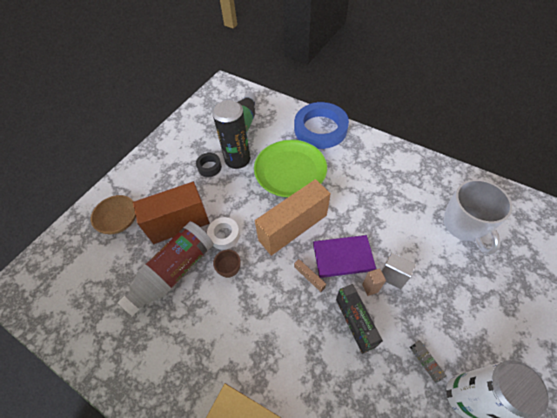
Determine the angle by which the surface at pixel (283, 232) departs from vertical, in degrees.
1 deg
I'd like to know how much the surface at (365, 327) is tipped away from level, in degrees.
1 deg
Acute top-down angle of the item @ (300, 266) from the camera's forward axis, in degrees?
41 deg
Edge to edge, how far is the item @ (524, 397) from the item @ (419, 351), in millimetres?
7 millimeters
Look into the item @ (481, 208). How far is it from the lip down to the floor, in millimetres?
65 millimeters
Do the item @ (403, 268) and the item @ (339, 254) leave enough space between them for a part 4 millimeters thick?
yes
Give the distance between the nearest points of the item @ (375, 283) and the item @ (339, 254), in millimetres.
16 millimeters
